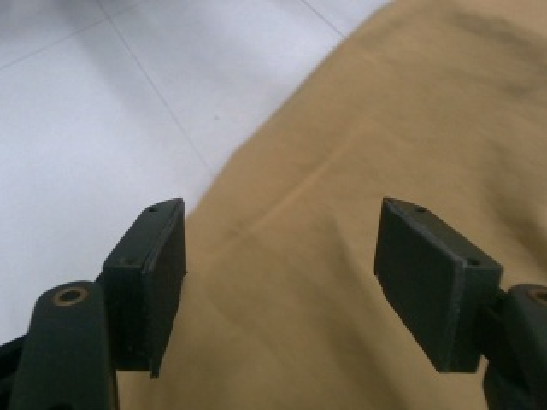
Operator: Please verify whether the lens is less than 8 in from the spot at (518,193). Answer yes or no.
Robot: yes
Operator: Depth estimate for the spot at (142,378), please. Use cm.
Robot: 12.0 cm
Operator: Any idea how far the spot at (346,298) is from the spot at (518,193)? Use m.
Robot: 0.074 m
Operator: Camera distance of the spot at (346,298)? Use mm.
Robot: 129 mm
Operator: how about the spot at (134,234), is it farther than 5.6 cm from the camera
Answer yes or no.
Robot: yes
